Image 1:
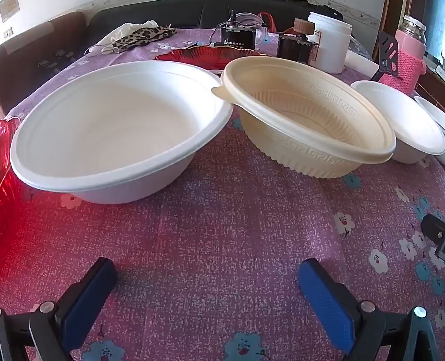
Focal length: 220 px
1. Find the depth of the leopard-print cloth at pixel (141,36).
Approximately 39.9 cm.
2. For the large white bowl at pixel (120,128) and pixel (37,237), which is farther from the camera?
The large white bowl at pixel (120,128).
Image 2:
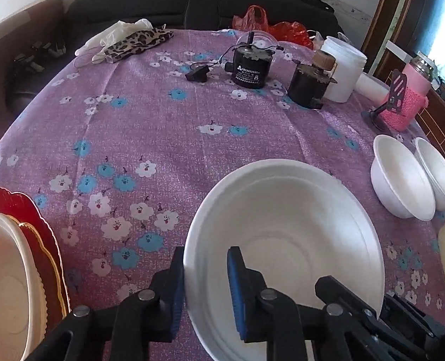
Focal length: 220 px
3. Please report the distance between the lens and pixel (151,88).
Approximately 28.9 cm.
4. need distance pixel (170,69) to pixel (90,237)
Approximately 29.9 cm.
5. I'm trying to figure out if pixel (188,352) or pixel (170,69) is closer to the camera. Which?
Pixel (188,352).
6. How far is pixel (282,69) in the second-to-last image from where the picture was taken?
Approximately 18.5 cm.
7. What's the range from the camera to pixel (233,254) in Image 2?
Approximately 10.9 cm.
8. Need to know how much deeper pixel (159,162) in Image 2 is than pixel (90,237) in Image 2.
Approximately 5.3 cm.
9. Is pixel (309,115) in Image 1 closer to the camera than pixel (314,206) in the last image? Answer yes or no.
No.
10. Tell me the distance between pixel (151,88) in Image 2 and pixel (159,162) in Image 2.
Approximately 14.9 cm.
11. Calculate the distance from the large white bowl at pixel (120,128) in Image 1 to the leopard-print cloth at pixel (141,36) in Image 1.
Approximately 38.1 cm.
